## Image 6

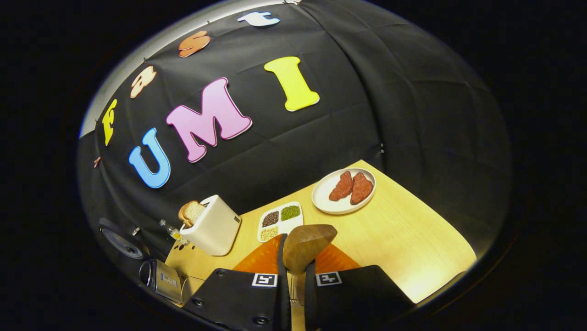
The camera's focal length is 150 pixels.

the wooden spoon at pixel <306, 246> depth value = 3 inches
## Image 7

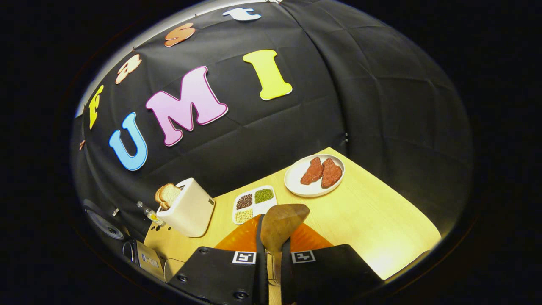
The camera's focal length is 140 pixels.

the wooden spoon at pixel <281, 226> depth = 3 inches
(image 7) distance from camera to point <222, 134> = 23 inches
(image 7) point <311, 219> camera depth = 11 inches
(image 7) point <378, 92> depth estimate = 18 inches
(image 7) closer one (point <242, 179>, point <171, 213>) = Point <171, 213>
